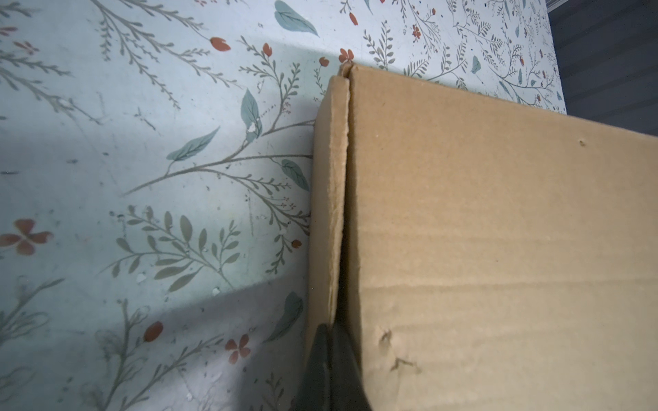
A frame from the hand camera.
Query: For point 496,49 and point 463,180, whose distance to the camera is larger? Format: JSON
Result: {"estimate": "point 496,49"}
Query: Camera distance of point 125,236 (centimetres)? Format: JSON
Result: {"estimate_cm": 10.0}
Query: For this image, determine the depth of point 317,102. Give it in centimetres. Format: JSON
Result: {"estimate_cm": 16.0}
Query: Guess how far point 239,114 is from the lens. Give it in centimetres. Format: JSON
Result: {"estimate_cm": 13.1}
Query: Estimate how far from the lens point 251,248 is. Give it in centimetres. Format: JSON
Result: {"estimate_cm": 12.7}
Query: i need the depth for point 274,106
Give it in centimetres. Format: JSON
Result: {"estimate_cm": 14.3}
